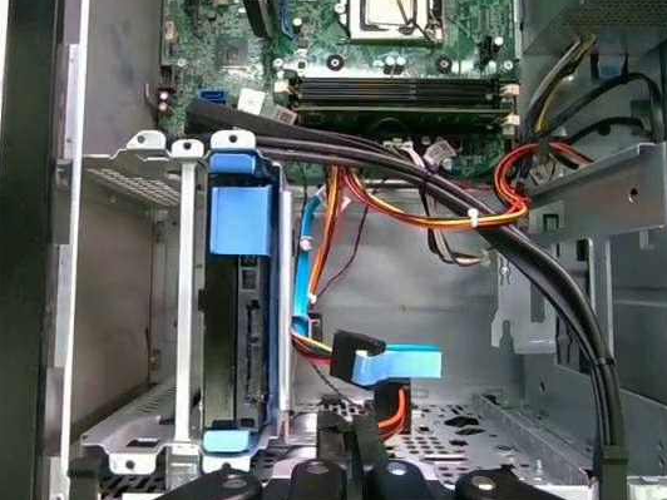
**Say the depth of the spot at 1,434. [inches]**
Approx. 6.5 in.

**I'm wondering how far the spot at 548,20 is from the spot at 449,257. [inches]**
Approx. 6.5 in.

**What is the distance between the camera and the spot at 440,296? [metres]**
Approx. 0.346 m.

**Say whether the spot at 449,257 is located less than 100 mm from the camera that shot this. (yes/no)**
No.

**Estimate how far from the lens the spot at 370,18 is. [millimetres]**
Approx. 333 mm.

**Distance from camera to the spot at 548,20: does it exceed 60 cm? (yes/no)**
No.

